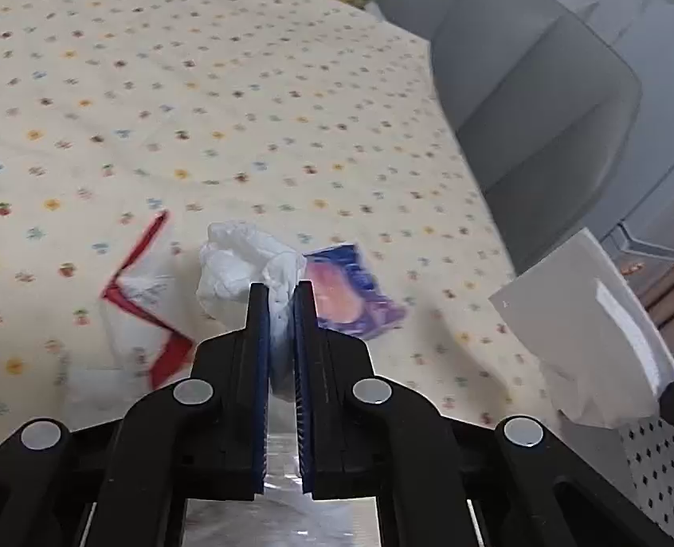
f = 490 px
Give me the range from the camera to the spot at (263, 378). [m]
0.091
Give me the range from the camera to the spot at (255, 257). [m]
0.138
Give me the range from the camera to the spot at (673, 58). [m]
0.854
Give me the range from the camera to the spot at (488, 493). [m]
0.074
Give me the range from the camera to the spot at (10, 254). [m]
0.184
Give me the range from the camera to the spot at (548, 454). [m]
0.070
